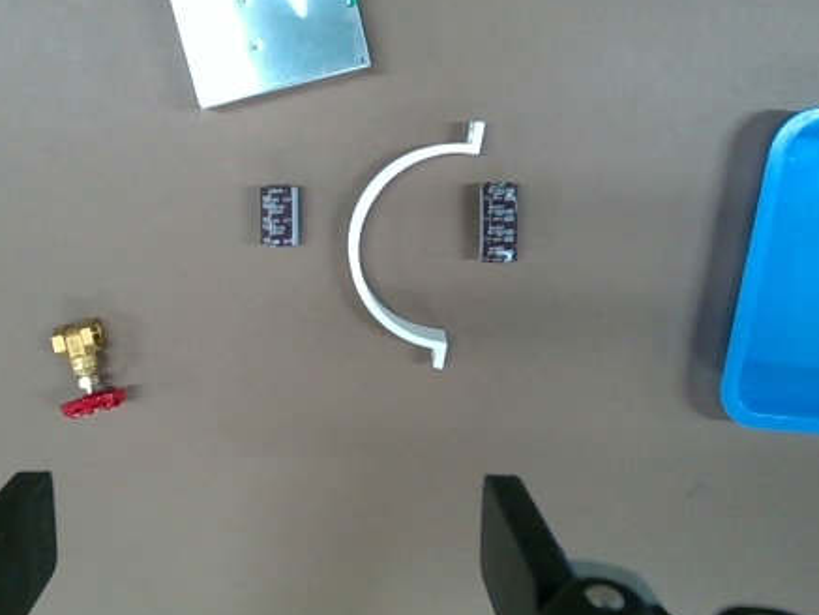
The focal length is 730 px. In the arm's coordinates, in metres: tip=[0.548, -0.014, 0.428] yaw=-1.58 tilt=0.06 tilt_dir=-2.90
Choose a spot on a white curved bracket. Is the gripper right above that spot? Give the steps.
White curved bracket: pixel (416, 334)
Going straight down, the gripper lands at: (292, 244)
Offset right in the picture ≈ 0.099 m
Offset up in the picture ≈ -0.076 m
Picture right, in the arm's axes = (cos(yaw), sin(yaw)) = (cos(-1.58), sin(-1.58)) = (-0.009, -1.000)
Picture up, in the arm's axes = (-sin(yaw), cos(yaw)) = (1.000, -0.009)
Move = offset right * picture right + offset up * picture up = 0.099 * (-0.009, -1.000) + (-0.076) * (1.000, -0.009) = (-0.077, -0.098) m
New position = tip + move = (0.548, -0.014) + (-0.077, -0.098) = (0.471, -0.112) m
Length of the move = sqrt((-0.077)^2 + (-0.098)^2) = 0.125 m
Lined up (within 0.02 m)? 0.125 >= 0.02, so no
